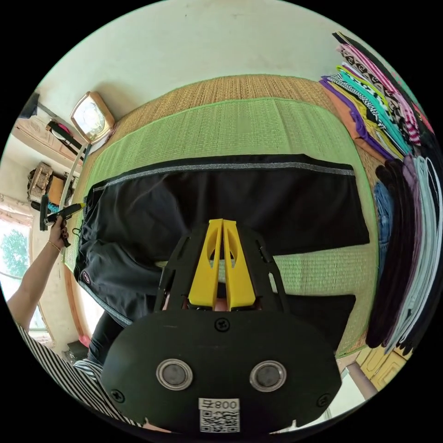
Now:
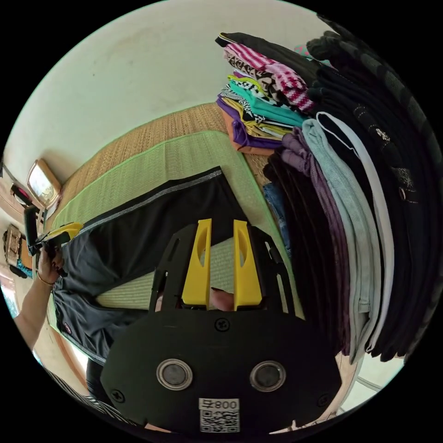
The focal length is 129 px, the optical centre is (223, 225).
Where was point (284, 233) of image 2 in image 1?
[383, 229]
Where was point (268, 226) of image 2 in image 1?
[371, 219]
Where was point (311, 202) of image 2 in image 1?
[411, 213]
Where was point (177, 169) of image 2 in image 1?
[296, 129]
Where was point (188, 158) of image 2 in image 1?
[305, 123]
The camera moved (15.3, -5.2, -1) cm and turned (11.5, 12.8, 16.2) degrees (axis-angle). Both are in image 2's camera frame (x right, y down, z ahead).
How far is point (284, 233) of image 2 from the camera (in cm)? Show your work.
Match in image 1: (383, 229)
Lens distortion: too large to triangulate
Depth by eye ≈ 18.8 cm
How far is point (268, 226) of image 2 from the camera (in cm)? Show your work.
Match in image 1: (371, 219)
Lens distortion: too large to triangulate
Depth by eye ≈ 21.6 cm
